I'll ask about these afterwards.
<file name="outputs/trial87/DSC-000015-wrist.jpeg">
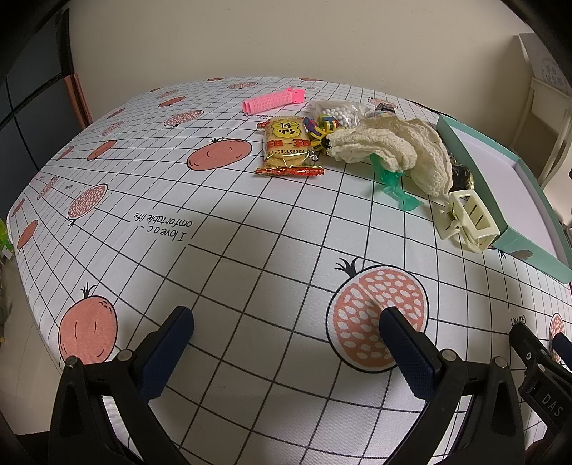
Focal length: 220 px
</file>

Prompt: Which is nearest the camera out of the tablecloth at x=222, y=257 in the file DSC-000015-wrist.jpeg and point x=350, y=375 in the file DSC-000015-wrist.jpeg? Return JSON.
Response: {"answer": "point x=350, y=375 in the file DSC-000015-wrist.jpeg"}

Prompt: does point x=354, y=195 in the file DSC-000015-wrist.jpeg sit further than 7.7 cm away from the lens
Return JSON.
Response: {"answer": true}

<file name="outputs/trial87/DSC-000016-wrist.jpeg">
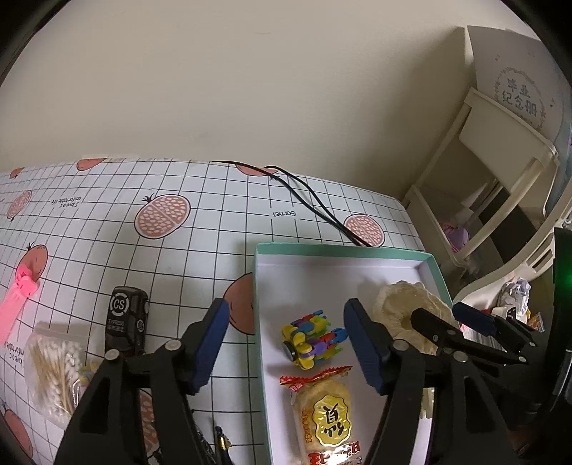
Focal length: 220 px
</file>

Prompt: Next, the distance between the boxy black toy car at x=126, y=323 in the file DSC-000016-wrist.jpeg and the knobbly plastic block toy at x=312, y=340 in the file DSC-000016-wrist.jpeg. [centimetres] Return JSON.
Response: {"answer_cm": 13.6}

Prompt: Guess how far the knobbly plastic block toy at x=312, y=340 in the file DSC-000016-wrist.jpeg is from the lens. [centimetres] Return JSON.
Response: {"answer_cm": 14.4}

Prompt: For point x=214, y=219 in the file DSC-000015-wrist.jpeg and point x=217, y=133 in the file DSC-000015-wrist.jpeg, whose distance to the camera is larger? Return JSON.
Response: {"answer": "point x=217, y=133 in the file DSC-000015-wrist.jpeg"}

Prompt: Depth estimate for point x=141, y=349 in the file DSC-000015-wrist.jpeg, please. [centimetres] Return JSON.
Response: {"answer_cm": 6.4}

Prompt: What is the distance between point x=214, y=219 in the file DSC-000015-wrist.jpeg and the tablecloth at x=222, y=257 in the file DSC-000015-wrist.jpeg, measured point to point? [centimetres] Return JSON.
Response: {"answer_cm": 3.3}

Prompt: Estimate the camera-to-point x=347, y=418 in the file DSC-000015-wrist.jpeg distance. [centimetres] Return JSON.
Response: {"answer_cm": 7.4}

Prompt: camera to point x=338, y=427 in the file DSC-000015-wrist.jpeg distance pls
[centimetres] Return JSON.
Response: {"answer_cm": 7.2}

